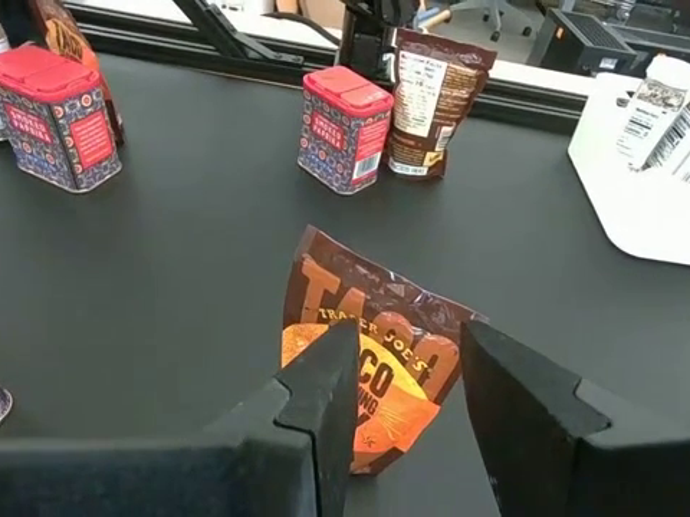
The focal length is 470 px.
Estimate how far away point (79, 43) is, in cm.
33.6
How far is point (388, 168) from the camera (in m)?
0.434
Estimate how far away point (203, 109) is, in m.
0.453
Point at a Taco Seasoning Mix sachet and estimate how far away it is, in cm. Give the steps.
Position in the image: (442, 65)
Endpoints: (411, 178), (447, 39)
Apparent size = √((447 - 411)² + (178 - 39)²) = 144 px
Actual size ≈ 11.8 cm
Distance from the camera = focal length × actual size / apparent size = 470 × 11.8 / 144 = 38.5 cm
